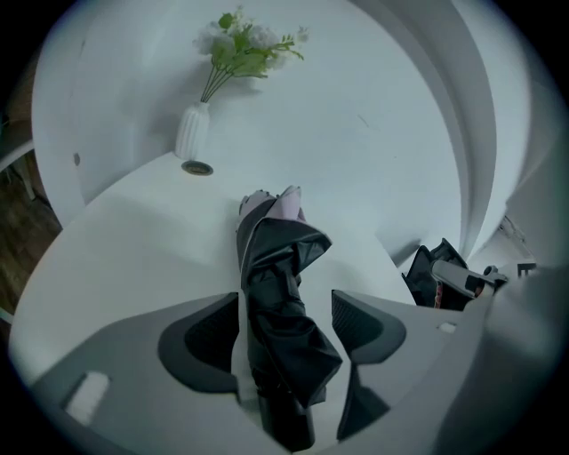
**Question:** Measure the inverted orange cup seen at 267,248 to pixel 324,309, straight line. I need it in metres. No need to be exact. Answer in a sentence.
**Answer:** This photo doesn't show any inverted orange cup.

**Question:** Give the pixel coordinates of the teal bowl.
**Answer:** This photo doesn't show any teal bowl.

